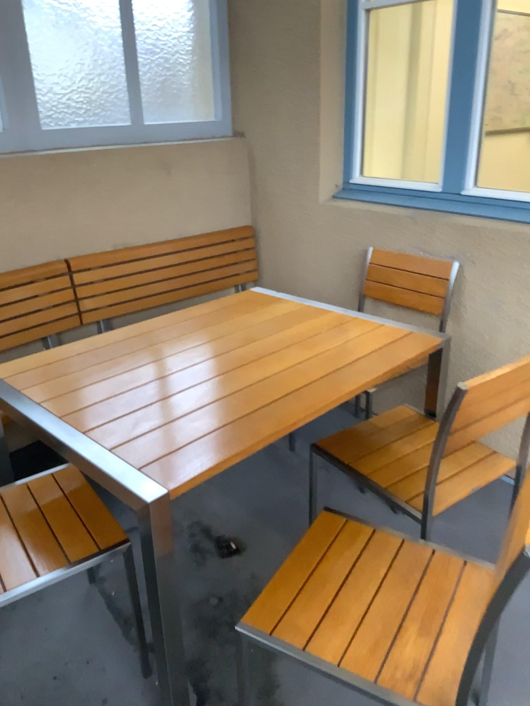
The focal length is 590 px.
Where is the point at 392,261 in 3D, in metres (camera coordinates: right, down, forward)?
(0.55, -0.36, 2.55)

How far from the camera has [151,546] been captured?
1.50 meters

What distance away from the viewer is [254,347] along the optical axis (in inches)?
73.3

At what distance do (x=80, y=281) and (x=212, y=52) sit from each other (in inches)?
59.2

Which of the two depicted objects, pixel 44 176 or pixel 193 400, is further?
pixel 44 176

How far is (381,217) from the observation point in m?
2.63

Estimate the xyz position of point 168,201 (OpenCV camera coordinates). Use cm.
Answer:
(-48, -72, 297)

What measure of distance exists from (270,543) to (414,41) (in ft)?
8.76

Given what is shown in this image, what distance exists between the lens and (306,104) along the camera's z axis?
282 cm

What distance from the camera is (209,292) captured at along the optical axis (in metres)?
3.21

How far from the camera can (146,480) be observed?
1206 millimetres

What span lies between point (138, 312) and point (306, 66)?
4.62ft

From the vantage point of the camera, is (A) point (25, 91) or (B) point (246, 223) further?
(B) point (246, 223)

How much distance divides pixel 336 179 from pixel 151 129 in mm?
988

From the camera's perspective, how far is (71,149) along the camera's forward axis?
2.63 m

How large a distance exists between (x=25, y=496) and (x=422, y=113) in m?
2.77

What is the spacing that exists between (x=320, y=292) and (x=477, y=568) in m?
1.85

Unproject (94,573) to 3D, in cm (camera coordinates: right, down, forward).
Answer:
(-56, 75, 194)

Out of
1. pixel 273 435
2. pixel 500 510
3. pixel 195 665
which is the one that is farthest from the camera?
pixel 500 510

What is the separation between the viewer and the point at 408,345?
1847mm

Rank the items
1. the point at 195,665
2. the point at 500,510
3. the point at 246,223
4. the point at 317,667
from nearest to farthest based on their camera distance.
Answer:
the point at 317,667, the point at 195,665, the point at 500,510, the point at 246,223

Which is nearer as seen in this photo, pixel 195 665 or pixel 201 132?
pixel 195 665

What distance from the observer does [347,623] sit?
1210 mm
